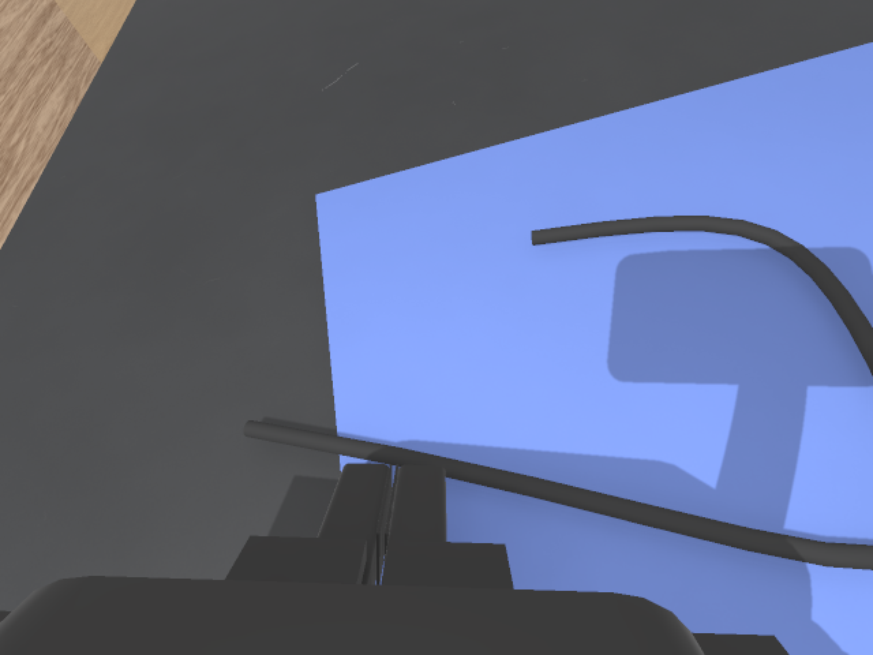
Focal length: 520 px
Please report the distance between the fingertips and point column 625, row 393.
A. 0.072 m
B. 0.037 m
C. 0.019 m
A.
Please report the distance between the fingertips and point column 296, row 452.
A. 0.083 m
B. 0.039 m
B.
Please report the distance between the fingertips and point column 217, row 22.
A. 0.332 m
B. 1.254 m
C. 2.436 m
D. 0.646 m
A.
